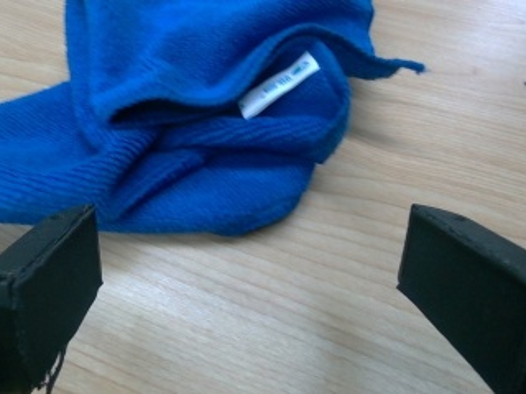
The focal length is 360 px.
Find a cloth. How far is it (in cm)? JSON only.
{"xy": [199, 105], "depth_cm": 13.2}
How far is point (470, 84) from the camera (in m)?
0.19
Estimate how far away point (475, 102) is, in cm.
18.0
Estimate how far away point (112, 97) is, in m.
0.13
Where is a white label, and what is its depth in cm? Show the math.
Location: (278, 82)
Edge pixels: (240, 112), (313, 59)
Apparent span = sqrt((313 - 240)**2 + (112 - 59)**2) = 90 px
Real span ~ 3.6 cm
Depth = focal length * real span / apparent span = 360 * 3.6 / 90 = 14.4 cm
